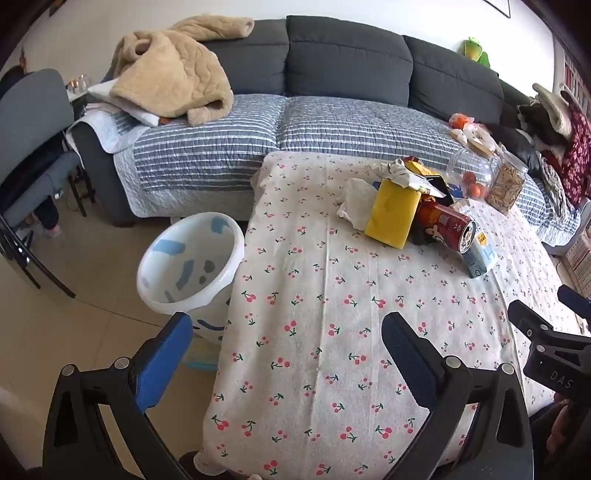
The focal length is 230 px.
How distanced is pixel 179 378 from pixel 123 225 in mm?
715

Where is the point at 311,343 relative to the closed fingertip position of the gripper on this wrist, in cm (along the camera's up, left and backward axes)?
(-6.0, -2.3, -8.5)

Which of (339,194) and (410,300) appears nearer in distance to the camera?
(410,300)

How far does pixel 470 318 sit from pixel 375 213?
20.1 cm

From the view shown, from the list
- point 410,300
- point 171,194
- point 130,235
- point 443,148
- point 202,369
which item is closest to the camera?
point 410,300

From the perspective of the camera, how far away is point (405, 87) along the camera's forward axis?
0.731m

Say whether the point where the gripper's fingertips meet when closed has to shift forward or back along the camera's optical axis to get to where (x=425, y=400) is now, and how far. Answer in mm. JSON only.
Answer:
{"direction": "back", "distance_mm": 73}

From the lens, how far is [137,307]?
0.564 m

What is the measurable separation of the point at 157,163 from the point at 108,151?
0.698ft

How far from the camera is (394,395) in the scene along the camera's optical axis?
171 millimetres

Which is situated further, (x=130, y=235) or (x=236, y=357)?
(x=130, y=235)

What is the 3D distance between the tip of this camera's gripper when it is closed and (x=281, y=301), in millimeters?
125

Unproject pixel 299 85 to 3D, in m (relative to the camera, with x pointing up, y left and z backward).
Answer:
(0.689, -0.045, -0.776)

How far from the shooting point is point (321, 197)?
0.380 m

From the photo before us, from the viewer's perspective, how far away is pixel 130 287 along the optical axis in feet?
1.995

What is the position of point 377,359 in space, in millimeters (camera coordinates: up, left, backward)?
(-113, -91, -200)

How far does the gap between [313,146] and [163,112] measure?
485 millimetres

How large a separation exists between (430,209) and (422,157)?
0.315 metres

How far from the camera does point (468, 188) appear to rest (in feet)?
1.295

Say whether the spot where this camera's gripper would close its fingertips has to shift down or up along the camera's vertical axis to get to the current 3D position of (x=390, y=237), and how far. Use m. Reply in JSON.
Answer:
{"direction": "up", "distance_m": 0.050}

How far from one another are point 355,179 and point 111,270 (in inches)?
33.13

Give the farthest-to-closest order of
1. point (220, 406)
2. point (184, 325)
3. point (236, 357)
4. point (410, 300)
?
point (410, 300) > point (236, 357) > point (220, 406) > point (184, 325)

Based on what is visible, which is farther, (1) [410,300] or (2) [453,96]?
(2) [453,96]

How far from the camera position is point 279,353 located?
21.0cm

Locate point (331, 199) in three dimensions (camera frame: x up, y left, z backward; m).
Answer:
(0.086, -0.073, -0.378)

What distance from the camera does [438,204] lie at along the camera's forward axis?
0.269 m

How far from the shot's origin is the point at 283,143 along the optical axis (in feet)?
1.684
